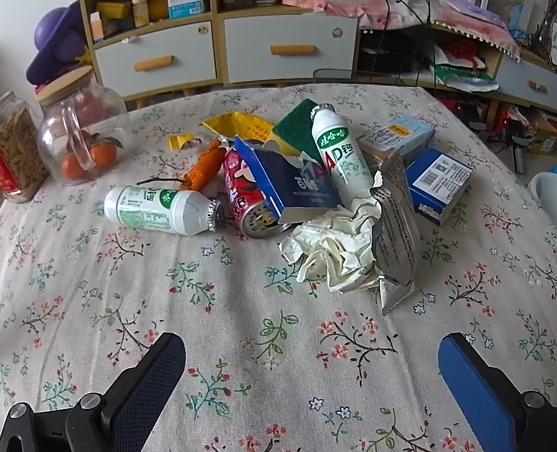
Compare the depth of the torn blue carton at (x=296, y=182) and the blue box at (x=439, y=184). Which is farther?
I think the blue box.
which is nearer, the flowered tablecloth at (x=274, y=359) or the white AD bottle at (x=341, y=157)
The flowered tablecloth is nearer.
What is the Euclidean distance between the silver foil bag at (x=394, y=232) and the torn blue carton at (x=296, y=182)?
Looks like 0.080 metres.
Please tell me the depth of pixel (x=444, y=348) as seen from the camera.
About 0.090 metres.
